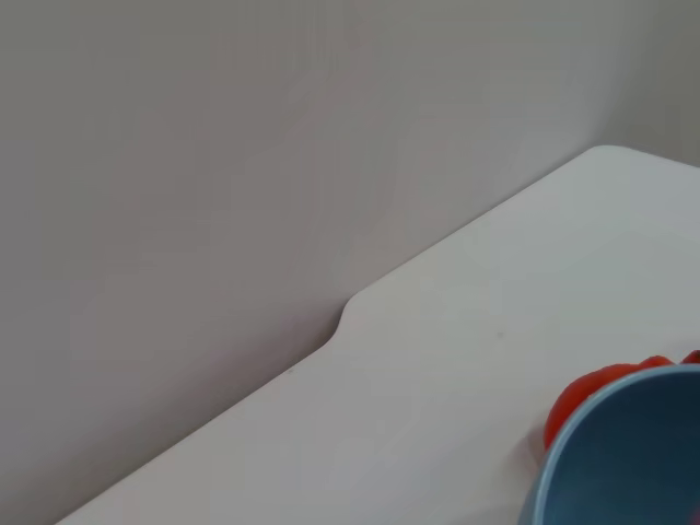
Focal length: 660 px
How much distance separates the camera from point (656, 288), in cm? 47.9cm from the camera.
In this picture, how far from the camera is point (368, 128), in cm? Roughly 41.9cm from the viewpoint.
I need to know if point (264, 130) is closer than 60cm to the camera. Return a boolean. true
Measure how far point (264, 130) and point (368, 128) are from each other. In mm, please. The distance is about 87mm.
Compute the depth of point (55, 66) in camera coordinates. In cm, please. The camera is 26.3cm from point (55, 66).
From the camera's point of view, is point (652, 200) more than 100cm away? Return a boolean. false
